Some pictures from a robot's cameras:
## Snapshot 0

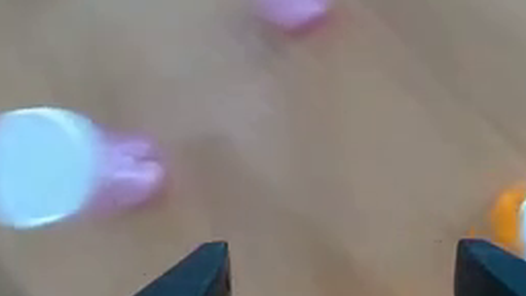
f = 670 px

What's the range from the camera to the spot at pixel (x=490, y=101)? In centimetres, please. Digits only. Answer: 19.2
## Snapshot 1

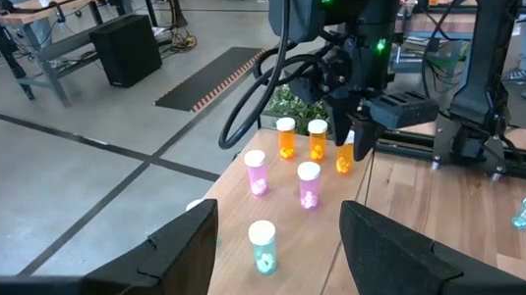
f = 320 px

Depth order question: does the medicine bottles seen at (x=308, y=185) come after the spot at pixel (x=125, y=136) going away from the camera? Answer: No.
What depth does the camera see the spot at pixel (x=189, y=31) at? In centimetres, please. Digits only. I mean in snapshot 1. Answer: 454.2
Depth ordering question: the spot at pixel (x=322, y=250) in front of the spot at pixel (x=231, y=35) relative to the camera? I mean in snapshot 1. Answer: Yes.
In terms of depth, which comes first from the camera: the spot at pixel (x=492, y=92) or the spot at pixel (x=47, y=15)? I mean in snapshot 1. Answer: spot at pixel (x=492, y=92)
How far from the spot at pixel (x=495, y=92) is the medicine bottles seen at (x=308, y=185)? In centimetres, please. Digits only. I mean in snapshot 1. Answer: 43.2
